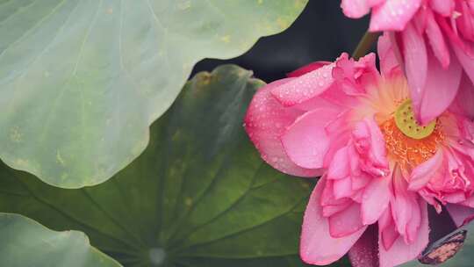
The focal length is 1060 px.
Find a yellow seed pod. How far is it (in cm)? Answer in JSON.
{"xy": [411, 122], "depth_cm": 65.5}
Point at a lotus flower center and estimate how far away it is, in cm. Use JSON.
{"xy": [410, 137], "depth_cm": 65.4}
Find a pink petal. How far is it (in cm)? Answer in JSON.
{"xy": [272, 129], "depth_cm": 63.5}
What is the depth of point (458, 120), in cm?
61.9
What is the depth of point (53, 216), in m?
0.736
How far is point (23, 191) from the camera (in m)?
0.730
